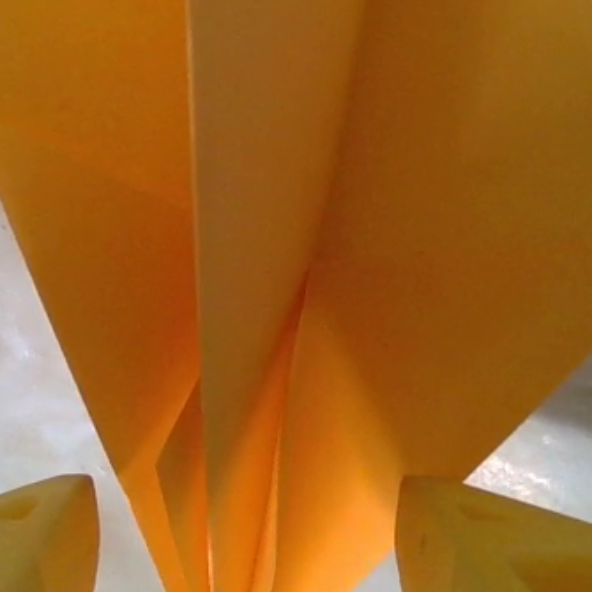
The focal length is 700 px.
Operator: Estimate the distance from the camera to the thin bright orange paper sheet at (359, 177). Report lengths in inches.
Robot: 3.6 inches
Operator: gripper has to go left to reach the thin bright orange paper sheet at (359, 177)? Answer yes or no.
Robot: No
Operator: Should the arm shift up or down, in the image from its camera, to be aimed at the thin bright orange paper sheet at (359, 177)?
Robot: Up
